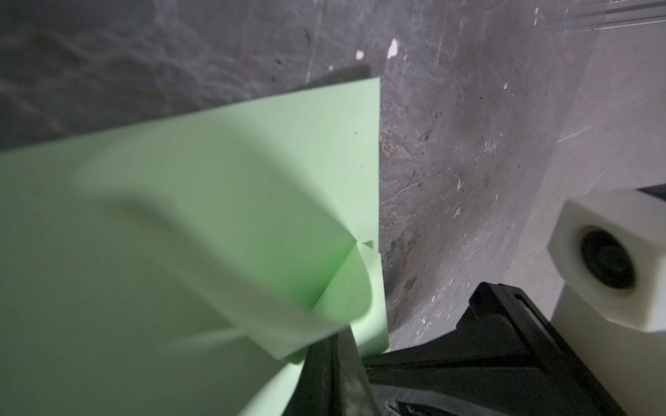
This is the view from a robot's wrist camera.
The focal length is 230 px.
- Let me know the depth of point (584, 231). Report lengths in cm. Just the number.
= 7.8
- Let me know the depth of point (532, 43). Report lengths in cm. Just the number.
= 18.1
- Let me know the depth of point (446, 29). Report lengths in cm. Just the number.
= 9.5
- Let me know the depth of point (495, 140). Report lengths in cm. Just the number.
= 18.5
